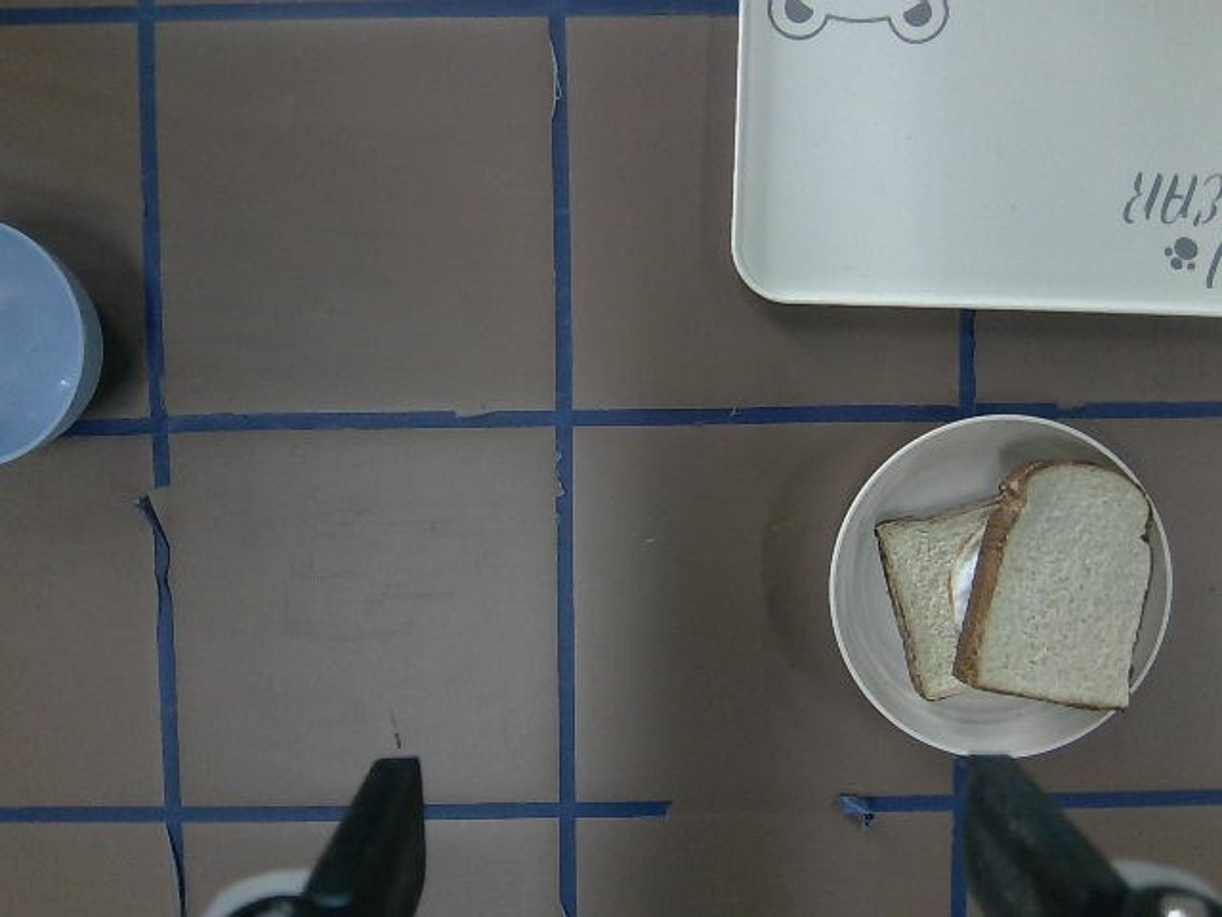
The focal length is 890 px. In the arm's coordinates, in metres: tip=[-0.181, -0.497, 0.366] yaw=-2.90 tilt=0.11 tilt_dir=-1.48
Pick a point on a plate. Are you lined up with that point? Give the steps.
Plate: at (957, 467)
Going straight down, the gripper lands at: (633, 552)
Error right in the image: about 0.192 m
Error up in the image: about 0.046 m
Image right, in the arm's axes = (cos(yaw), sin(yaw)) = (cos(-2.90), sin(-2.90)) = (-0.971, -0.239)
Image up, in the arm's axes = (-sin(yaw), cos(yaw)) = (0.239, -0.971)
Move = error right * image right + error up * image up = 0.192 * (-0.971, -0.239) + 0.046 * (0.239, -0.971) = (-0.175, -0.091) m
Goal = tip + move = (-0.181, -0.497) + (-0.175, -0.091) = (-0.356, -0.588) m
Distance to move = sqrt((-0.175)^2 + (-0.091)^2) = 0.197 m
Lined up (within 0.02 m)? 0.197 >= 0.02, so no
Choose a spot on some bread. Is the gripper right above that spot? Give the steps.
Bread: at (1062, 568)
Going straight down, the gripper lands at: (633, 552)
Error right in the image: about 0.233 m
Error up in the image: about -0.009 m
Image right, in the arm's axes = (cos(yaw), sin(yaw)) = (cos(-2.90), sin(-2.90)) = (-0.971, -0.239)
Image up, in the arm's axes = (-sin(yaw), cos(yaw)) = (0.239, -0.971)
Move = error right * image right + error up * image up = 0.233 * (-0.971, -0.239) + (-0.009) * (0.239, -0.971) = (-0.228, -0.047) m
Goal = tip + move = (-0.181, -0.497) + (-0.228, -0.047) = (-0.409, -0.544) m
Distance to move = sqrt((-0.228)^2 + (-0.047)^2) = 0.233 m
Lined up (within 0.02 m)? 0.233 >= 0.02, so no
